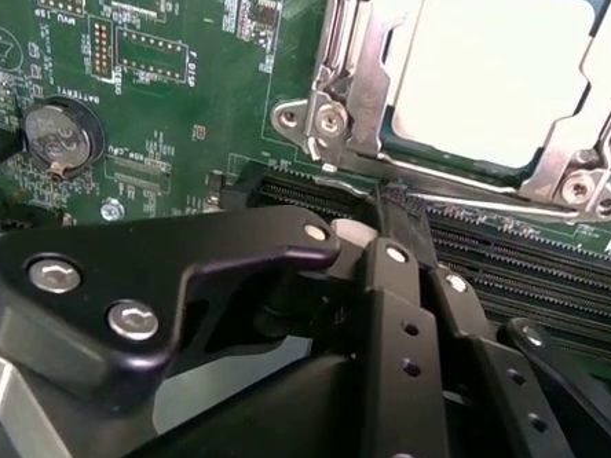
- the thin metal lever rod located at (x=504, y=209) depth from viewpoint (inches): 6
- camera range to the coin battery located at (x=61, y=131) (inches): 7
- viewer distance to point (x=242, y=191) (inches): 6
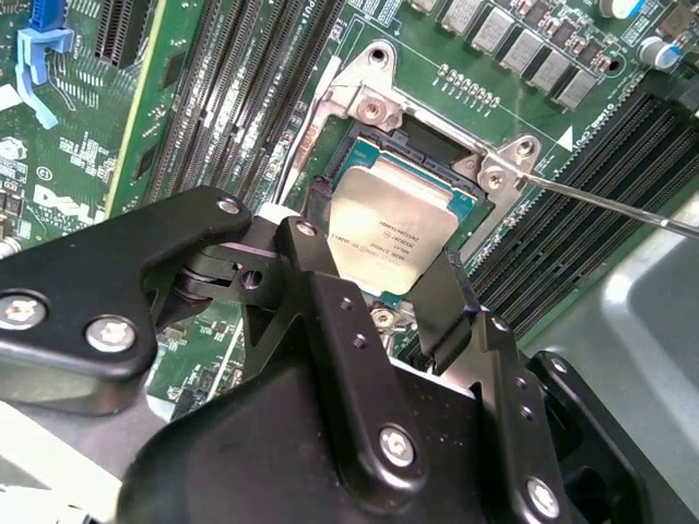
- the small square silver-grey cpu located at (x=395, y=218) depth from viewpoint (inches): 6
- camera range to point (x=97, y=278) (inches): 3
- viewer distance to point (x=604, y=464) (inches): 4
